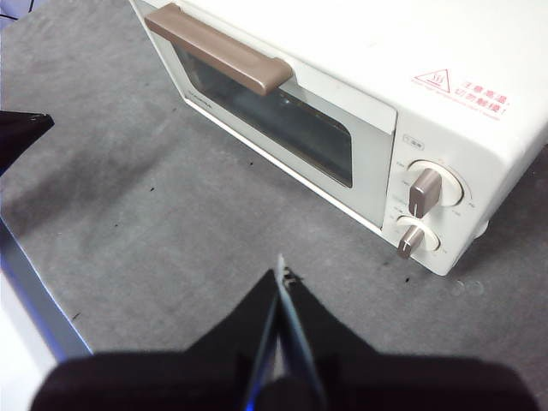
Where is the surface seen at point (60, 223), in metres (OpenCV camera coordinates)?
(-0.261, 0.022, 0.459)

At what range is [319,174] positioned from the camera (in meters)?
0.367

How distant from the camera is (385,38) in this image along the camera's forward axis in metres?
0.237

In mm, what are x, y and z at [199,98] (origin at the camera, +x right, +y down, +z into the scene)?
(-97, -126, 458)

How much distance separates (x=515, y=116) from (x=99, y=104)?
0.523 meters

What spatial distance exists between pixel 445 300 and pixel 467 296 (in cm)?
1.9

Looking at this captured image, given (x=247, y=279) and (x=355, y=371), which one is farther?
(x=247, y=279)

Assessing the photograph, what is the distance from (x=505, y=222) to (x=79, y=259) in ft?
1.466

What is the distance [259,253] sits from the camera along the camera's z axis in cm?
40.1

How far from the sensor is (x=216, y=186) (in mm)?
450

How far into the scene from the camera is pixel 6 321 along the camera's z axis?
408 millimetres

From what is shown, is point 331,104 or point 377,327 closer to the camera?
point 331,104

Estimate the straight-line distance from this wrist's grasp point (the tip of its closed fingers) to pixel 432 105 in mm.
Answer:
134

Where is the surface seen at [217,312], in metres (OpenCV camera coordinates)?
(-0.062, 0.105, 0.378)

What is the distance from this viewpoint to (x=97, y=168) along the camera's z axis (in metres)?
0.491

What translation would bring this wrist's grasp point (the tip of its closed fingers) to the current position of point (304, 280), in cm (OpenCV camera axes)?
(2.3, 4.9, 24.6)

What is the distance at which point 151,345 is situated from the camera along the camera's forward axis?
0.373m

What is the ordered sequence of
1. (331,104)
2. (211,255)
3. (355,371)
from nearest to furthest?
(355,371)
(331,104)
(211,255)

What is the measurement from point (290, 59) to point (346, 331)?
0.208m

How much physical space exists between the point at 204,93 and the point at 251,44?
0.188 meters

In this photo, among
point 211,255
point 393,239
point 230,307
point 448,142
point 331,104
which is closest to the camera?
point 448,142

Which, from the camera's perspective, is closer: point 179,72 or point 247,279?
point 247,279

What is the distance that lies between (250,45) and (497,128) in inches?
6.69

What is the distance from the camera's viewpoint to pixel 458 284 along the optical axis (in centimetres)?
35.4

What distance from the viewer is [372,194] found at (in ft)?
1.025

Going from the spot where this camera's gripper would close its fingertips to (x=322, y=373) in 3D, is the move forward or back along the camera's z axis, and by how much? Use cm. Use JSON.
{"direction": "back", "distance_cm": 6.4}

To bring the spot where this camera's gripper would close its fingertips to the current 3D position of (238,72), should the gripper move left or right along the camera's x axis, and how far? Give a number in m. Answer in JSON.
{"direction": "left", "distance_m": 0.029}
